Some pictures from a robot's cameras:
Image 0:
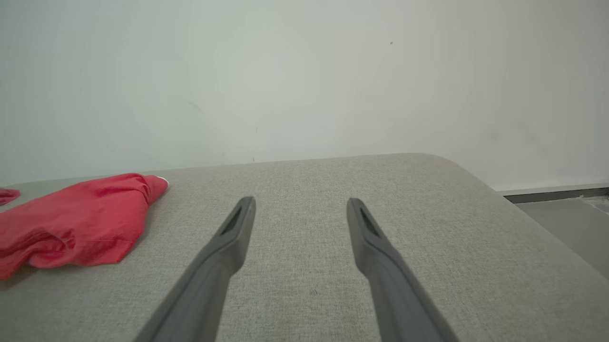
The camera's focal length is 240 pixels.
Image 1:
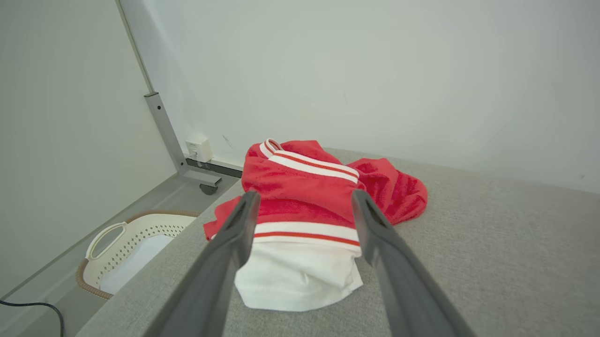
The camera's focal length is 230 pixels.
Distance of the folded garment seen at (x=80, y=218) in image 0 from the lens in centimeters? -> About 23.4 cm.
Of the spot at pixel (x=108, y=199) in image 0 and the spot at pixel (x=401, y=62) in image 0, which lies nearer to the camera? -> The spot at pixel (x=108, y=199) in image 0.
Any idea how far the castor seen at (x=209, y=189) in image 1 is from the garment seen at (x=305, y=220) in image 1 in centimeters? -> About 78.7 cm.
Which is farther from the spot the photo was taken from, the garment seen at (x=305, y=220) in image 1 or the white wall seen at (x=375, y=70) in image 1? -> The white wall.
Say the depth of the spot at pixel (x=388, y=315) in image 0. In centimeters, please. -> About 6.4 cm.
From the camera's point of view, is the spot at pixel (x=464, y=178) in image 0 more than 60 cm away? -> No.
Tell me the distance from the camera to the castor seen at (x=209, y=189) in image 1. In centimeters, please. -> About 88.4 cm.
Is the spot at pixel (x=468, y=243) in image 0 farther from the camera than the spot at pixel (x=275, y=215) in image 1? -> Yes.
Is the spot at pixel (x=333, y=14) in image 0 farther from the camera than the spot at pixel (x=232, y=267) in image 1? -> Yes.
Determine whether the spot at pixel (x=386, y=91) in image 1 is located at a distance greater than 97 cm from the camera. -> No.
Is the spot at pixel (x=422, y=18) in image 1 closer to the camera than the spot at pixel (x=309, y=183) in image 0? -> No.
